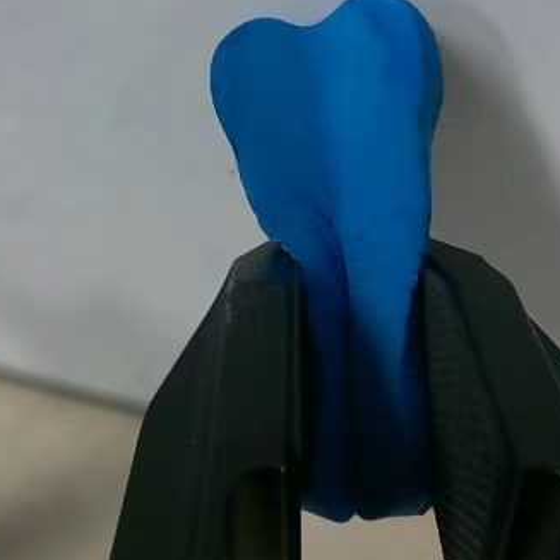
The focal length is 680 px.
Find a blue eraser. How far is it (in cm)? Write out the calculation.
Location: (327, 105)
Endpoints: (314, 25), (424, 509)
Apparent size = √((424 − 314)² + (509 − 25)²) = 496 px
Actual size ≈ 6.2 cm
Depth = focal length × actual size / apparent size = 680 × 6.2 / 496 = 8.5 cm
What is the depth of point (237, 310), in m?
0.07
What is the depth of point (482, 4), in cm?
9.7
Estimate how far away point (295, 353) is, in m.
0.07
